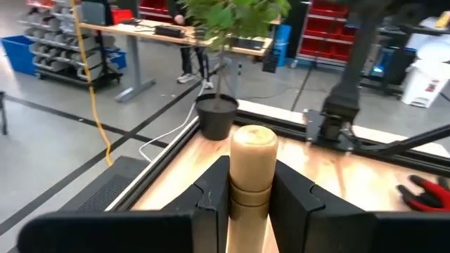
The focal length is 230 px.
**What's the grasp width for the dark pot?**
9.4 cm.

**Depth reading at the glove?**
45.5 cm.

